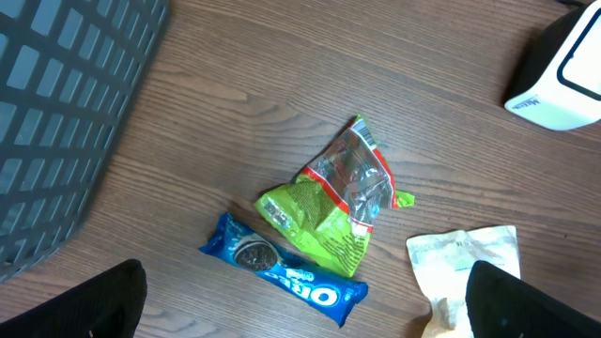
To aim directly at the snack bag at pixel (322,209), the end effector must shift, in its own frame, down.
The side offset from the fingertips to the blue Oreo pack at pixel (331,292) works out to 0.033 m to the right.
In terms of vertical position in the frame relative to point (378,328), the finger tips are further up.
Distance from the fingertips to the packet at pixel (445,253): 0.353 m.
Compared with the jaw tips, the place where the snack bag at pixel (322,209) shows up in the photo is higher.
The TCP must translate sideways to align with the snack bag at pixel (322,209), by 0.024 m to the right.
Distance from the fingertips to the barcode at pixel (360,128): 0.283 m.
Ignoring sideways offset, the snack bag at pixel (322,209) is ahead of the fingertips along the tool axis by 0.220 m.
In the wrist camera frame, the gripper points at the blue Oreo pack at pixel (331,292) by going down.
